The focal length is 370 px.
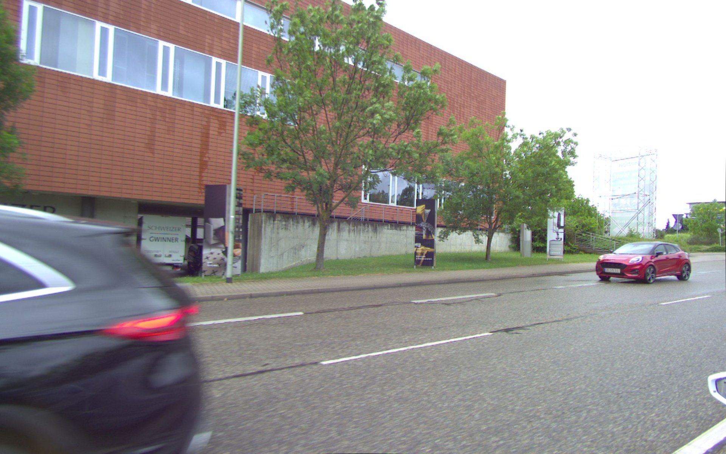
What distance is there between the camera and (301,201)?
900 inches

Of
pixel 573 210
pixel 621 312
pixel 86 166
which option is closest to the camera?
pixel 621 312

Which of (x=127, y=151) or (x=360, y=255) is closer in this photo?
(x=127, y=151)

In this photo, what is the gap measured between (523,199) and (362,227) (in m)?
9.95

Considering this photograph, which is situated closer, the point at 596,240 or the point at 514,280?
the point at 514,280

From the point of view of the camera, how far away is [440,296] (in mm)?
9869

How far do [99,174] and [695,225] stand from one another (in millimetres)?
67371

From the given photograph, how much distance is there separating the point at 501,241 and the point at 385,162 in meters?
22.3

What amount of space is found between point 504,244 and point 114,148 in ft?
93.9

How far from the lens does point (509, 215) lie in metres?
22.5

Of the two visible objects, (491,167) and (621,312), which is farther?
(491,167)

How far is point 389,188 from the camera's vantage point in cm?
2715

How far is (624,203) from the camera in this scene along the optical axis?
1531 inches

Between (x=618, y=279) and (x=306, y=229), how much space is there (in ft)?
48.6

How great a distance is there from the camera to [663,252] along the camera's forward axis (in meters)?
14.6

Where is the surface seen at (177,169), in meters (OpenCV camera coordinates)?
(-9.51, -2.93, 18.82)

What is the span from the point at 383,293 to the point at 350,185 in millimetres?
6401

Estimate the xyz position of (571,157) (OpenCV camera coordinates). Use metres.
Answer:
(10.52, -3.53, 19.06)

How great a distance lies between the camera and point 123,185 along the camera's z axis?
17508 millimetres

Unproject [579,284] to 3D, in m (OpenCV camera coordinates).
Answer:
(6.98, 1.73, 12.18)

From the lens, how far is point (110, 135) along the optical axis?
17.2 meters

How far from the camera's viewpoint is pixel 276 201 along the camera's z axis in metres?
21.9

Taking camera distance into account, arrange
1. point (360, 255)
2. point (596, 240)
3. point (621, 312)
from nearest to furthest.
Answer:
1. point (621, 312)
2. point (360, 255)
3. point (596, 240)
